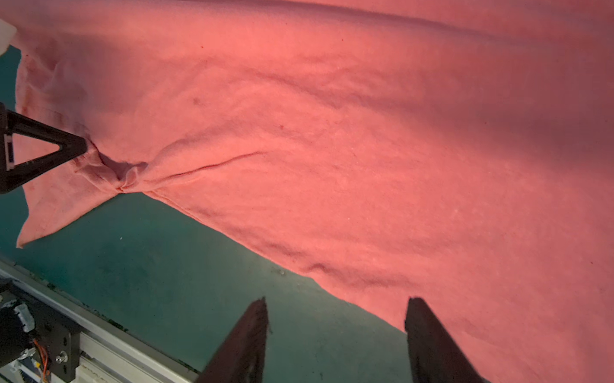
<question>distance the spot at [487, 240] and the spot at [558, 23]
[millimetres]</question>
<answer>About 120 mm.</answer>
<question>distance the spot at [234, 321] and the spot at [173, 68]
[millimetres]</question>
<answer>About 215 mm.</answer>
<question>distance the spot at [294, 64] and the spot at [309, 56]
[millimetres]</question>
<answer>About 13 mm.</answer>
<question>Range to the spot at [558, 23]? [millimetres]</question>
<answer>About 138 mm.</answer>
<question>depth from camera for the spot at [549, 302]
[millimetres]</question>
<answer>About 167 mm.</answer>
<question>From the camera's point of view, is the spot at [234, 321] or the spot at [309, 56] farther away?</question>
<answer>The spot at [234, 321].</answer>
<question>I want to know how far the spot at [294, 64] is from the camera. [millimetres]</question>
<answer>About 205 mm.</answer>
<question>Find the depth of the spot at [173, 68]. [millimetres]</question>
<answer>About 253 mm.</answer>
